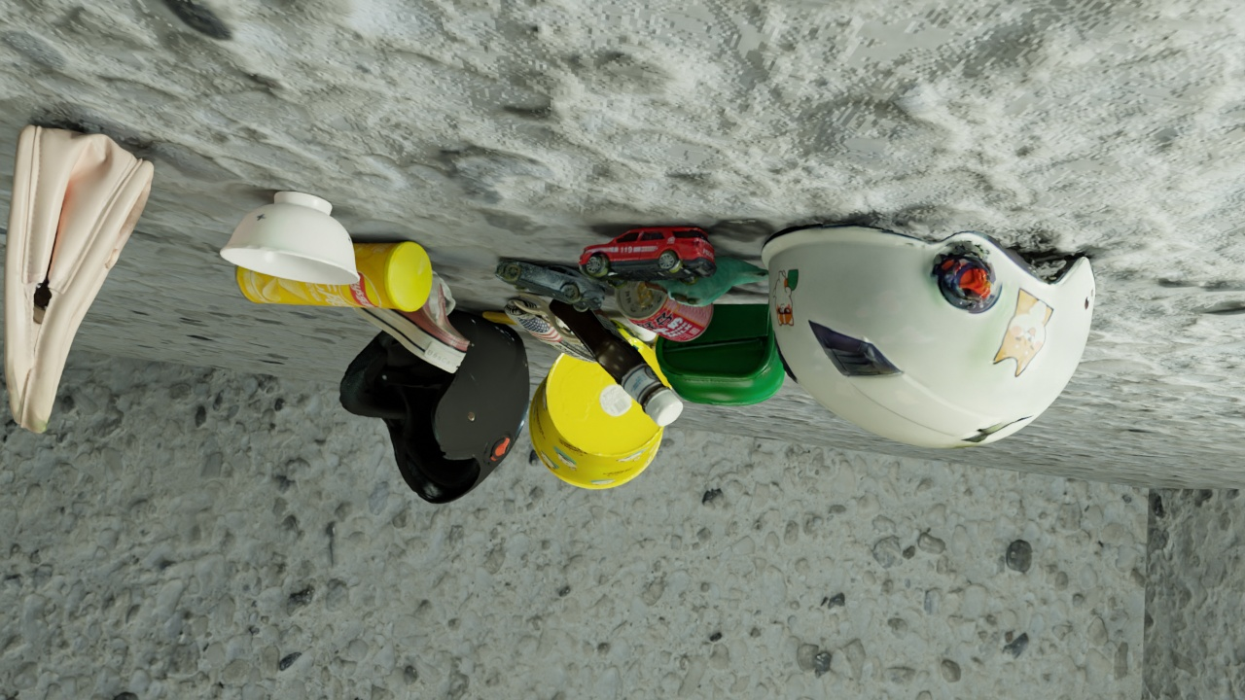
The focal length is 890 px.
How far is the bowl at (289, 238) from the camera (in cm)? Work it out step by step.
Edges: (219, 253), (359, 278)
True span across the view: about 12.8 cm
Span in the image = sqrt((359 - 219)^2 + (278 - 253)^2) = 142 px
Depth = focal length * true span / span in the image = 890 * 12.8 / 142 = 80.2 cm
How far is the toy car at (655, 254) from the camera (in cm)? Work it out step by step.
Edges: (579, 257), (715, 256)
True span across the view: about 11.7 cm
Span in the image = sqrt((715 - 579)^2 + (257 - 256)^2) = 136 px
Depth = focal length * true span / span in the image = 890 * 11.7 / 136 = 76.6 cm
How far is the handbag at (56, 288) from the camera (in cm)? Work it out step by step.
Edges: (74, 131), (41, 432)
True span across the view: about 24.4 cm
Span in the image = sqrt((74 - 41)^2 + (432 - 131)^2) = 303 px
Depth = focal length * true span / span in the image = 890 * 24.4 / 303 = 71.7 cm
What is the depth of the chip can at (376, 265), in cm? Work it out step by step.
Edges: (235, 274), (432, 274)
True span across the view: about 21.0 cm
Span in the image = 432 - 235 = 197 px
Depth = focal length * true span / span in the image = 890 * 21.0 / 197 = 94.9 cm
